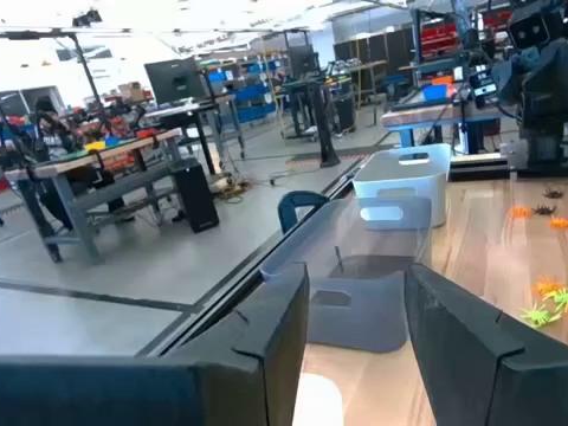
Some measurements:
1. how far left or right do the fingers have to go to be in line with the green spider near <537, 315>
Right by 184 mm
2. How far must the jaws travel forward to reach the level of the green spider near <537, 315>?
~202 mm
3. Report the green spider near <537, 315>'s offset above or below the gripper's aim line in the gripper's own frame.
Down by 149 mm
